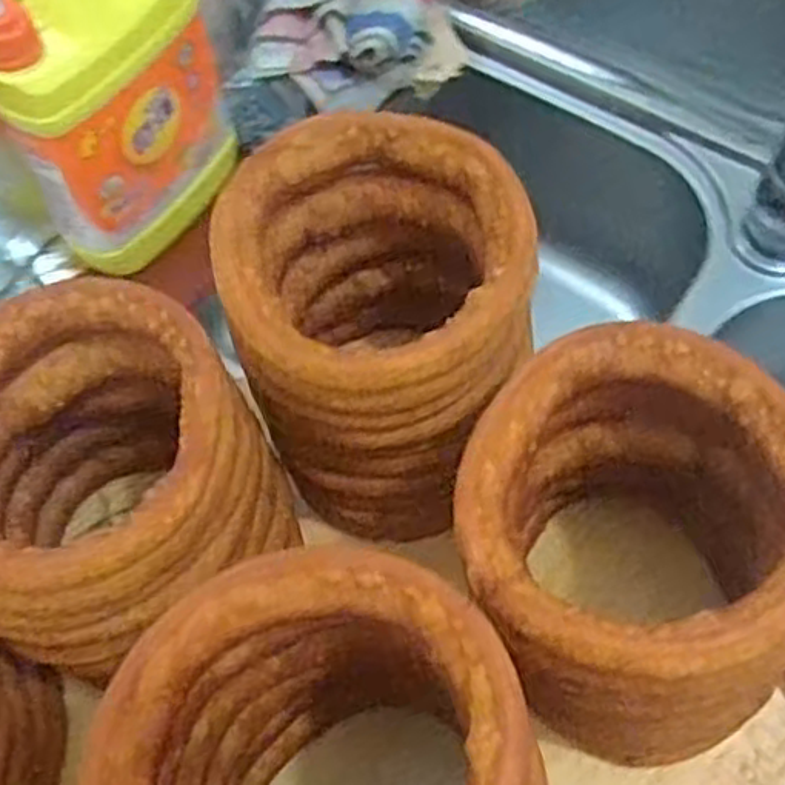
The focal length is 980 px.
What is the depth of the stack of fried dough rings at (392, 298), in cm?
54.5
